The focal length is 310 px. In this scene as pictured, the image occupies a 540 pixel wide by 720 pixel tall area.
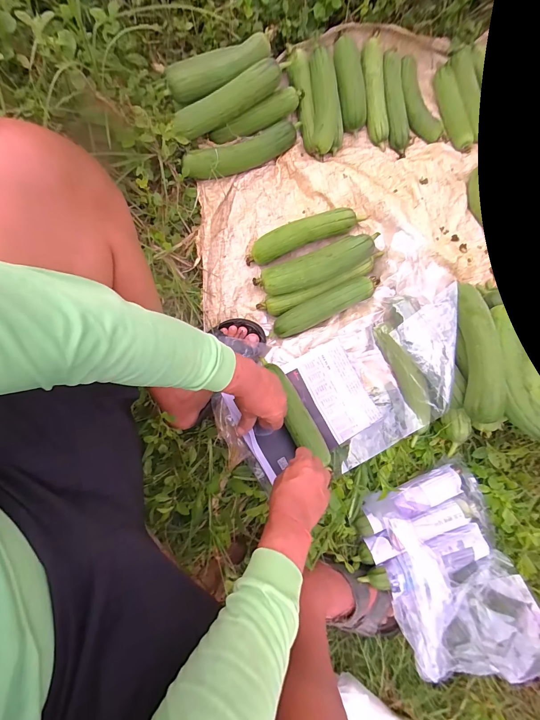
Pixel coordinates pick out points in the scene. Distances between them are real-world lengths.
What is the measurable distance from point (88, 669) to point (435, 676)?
1.631 ft

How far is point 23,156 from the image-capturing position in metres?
0.247

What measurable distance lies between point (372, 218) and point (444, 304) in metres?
0.254

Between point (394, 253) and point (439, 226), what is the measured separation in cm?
14.7

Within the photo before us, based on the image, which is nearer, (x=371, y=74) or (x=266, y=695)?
(x=266, y=695)

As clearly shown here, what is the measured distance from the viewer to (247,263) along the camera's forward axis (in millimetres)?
702

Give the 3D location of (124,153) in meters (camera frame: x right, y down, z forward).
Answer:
(-0.274, -0.389, 0.585)

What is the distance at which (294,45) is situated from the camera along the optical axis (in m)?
0.683

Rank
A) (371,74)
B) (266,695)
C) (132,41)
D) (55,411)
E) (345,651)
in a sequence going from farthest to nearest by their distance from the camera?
1. (371,74)
2. (132,41)
3. (345,651)
4. (55,411)
5. (266,695)

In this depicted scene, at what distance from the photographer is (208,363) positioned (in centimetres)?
38.1

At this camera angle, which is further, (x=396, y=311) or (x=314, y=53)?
(x=314, y=53)

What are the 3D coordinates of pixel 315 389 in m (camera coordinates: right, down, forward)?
(0.091, 0.059, 0.627)

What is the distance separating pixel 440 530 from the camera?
580mm

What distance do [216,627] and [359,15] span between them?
1.127 m

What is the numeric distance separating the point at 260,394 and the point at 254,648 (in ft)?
0.947

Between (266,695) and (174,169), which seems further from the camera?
(174,169)

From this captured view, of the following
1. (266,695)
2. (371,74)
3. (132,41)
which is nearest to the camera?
(266,695)

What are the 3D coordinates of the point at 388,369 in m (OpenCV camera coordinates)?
(0.245, 0.019, 0.640)

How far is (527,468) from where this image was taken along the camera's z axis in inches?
24.29

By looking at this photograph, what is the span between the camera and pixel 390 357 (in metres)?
0.637

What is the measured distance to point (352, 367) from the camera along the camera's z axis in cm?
60.5

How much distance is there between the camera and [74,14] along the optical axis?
1.810 ft

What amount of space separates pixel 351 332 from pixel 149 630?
0.562 meters
